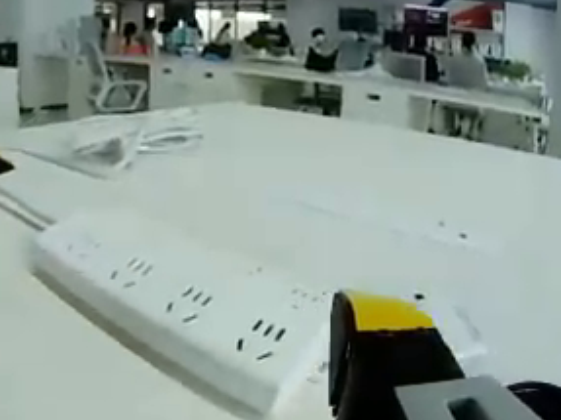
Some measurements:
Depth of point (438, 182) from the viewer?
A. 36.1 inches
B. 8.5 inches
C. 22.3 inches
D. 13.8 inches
C. 22.3 inches
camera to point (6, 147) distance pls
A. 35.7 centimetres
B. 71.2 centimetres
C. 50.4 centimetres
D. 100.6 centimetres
C. 50.4 centimetres
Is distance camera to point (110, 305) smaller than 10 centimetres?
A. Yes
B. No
B. No
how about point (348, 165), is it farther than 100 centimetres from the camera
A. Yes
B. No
B. No
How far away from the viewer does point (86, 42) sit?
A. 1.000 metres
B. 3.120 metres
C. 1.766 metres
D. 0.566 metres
B. 3.120 metres
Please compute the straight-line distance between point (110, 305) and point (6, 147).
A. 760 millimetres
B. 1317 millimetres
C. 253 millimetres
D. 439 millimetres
D. 439 millimetres
